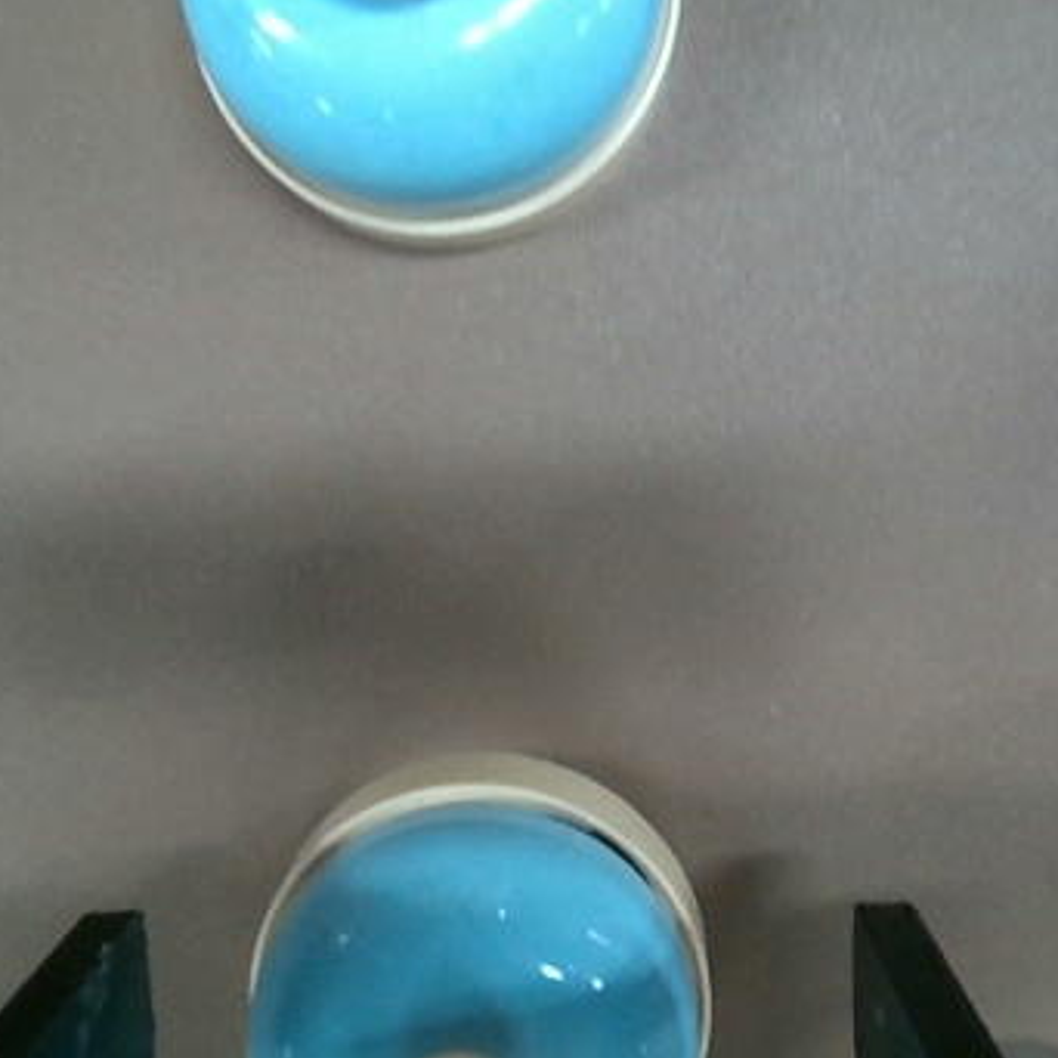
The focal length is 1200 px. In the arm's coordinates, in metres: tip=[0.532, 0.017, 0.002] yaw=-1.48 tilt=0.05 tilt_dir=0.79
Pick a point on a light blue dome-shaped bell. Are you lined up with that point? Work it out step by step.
Light blue dome-shaped bell: at (481, 1013)
Where the gripper would land: (500, 929)
Offset right in the picture ≈ 0.000 m
Offset up in the picture ≈ 0.001 m
Picture right, in the arm's axes = (cos(yaw), sin(yaw)) = (cos(-1.48), sin(-1.48)) = (0.091, -0.996)
Picture up, in the arm's axes = (-sin(yaw), cos(yaw)) = (0.996, 0.091)
Move = offset right × picture right + offset up × picture up = 0.000 × (0.091, -0.996) + 0.001 × (0.996, 0.091) = (0.001, 0.000) m
Target = tip + move = (0.532, 0.017) + (0.001, 0.000) = (0.533, 0.017) m
Distance to move = √(0.001² + 0.000²) = 0.001 m
Lined up (within 0.02 m)? 0.001 < 0.02, so yes
